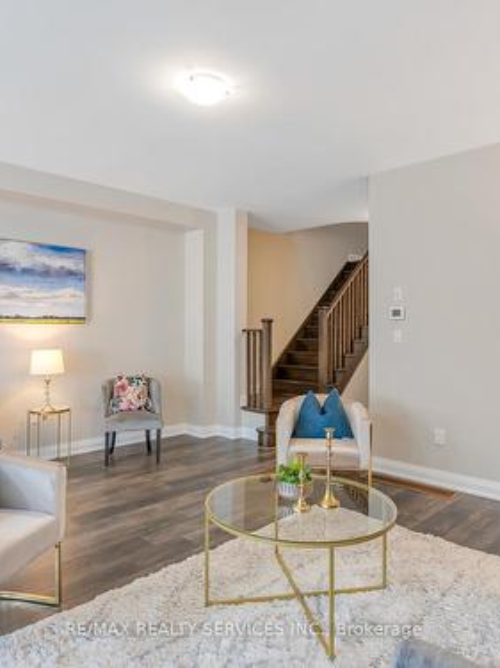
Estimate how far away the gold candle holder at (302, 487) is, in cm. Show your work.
Edge pixels: (301, 453), (301, 513)
Actual span ~ 28.7 cm
Apparent span = 513 - 453 = 60 px
Focal length ~ 490 px
Distance = focal length * actual span / apparent span = 490 * 28.7 / 60 = 234.4 cm
